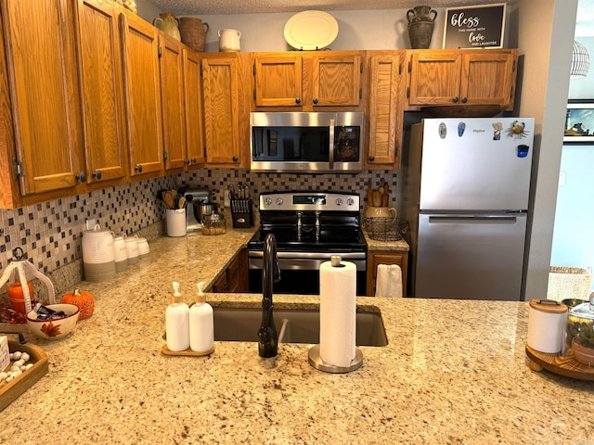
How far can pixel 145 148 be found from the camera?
2.26 m

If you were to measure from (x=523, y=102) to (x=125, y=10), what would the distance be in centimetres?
254

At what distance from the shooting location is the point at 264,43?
3414mm

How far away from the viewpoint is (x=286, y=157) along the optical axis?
3137 millimetres

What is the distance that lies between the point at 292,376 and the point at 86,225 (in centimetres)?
156

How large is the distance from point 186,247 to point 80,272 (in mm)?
764

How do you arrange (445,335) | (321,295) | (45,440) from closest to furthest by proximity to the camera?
(45,440) → (321,295) → (445,335)

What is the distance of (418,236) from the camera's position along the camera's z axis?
290 cm

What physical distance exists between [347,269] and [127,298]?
112 centimetres

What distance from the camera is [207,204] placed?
338 centimetres

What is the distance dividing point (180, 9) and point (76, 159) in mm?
2124

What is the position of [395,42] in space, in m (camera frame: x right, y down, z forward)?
(0.76, -1.38, 3.33)

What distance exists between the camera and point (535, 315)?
123 cm

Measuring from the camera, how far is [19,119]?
133 centimetres

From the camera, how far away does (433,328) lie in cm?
153

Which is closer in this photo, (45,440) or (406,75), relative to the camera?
(45,440)

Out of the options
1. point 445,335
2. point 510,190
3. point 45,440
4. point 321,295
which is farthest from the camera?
point 510,190

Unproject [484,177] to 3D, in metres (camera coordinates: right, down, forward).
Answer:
(1.21, -0.29, 2.81)

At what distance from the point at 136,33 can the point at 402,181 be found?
218cm

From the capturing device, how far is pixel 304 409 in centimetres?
108

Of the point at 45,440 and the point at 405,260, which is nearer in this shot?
the point at 45,440

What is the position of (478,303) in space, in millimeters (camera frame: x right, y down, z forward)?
(744, 333, 1783)

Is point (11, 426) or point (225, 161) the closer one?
point (11, 426)
